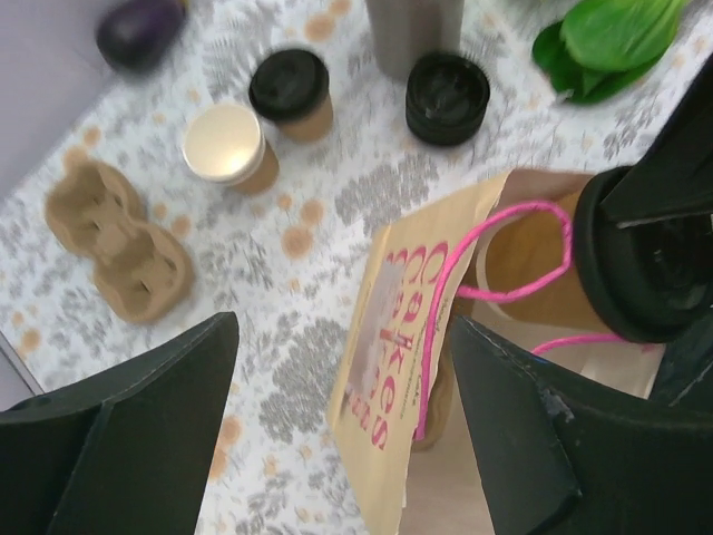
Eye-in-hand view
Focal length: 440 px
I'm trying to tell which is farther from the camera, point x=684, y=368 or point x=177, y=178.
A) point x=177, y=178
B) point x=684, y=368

A

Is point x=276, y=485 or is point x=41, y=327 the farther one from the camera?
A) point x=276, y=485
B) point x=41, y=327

B

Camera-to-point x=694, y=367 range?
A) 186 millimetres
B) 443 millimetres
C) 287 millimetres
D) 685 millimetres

B

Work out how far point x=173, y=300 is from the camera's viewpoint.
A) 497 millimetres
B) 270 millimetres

A

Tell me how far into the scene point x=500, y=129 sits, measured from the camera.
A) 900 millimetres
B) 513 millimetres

B

